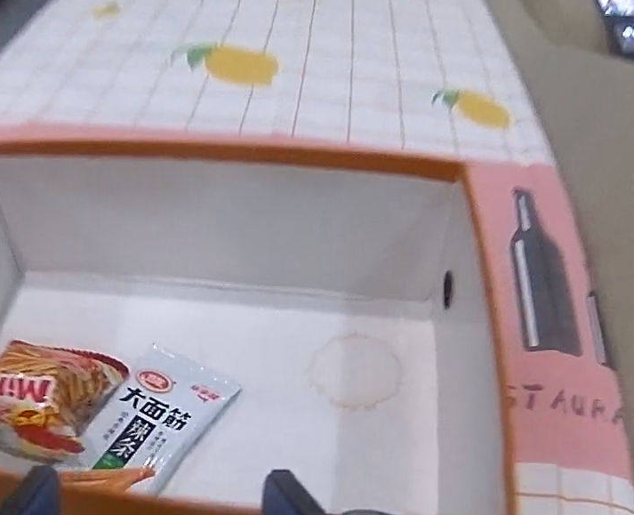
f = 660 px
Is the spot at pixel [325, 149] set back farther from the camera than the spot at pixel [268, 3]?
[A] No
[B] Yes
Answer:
A
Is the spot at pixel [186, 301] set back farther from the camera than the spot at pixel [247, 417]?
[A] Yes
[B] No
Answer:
A
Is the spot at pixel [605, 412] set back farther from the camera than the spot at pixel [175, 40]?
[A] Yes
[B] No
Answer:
B
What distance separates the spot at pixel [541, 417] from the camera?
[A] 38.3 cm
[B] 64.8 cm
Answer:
A
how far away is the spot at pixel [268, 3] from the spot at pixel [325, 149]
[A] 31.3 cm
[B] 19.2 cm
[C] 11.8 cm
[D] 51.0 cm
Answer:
D
